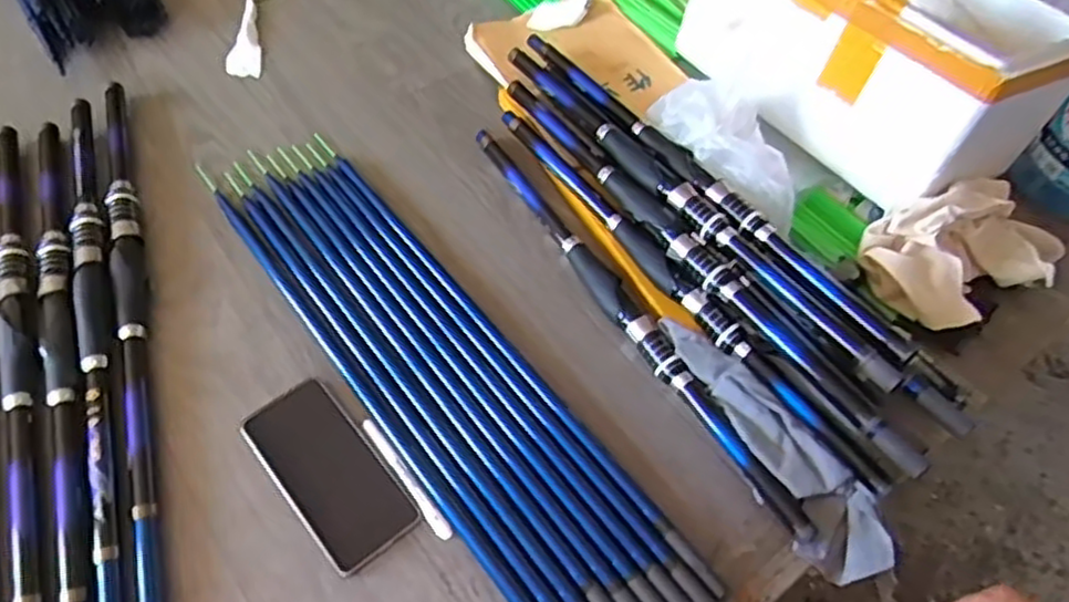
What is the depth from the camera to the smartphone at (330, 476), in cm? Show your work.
Edges: (277, 396), (386, 549)
Physical size parallel to the image plane: about 15.2 cm
Size in pixels = sqrt((386 - 277)^2 + (549 - 396)^2) = 188 px
Focal length: about 750 px
Depth = focal length * physical size / size in pixels = 750 * 15.2 / 188 = 60.6 cm
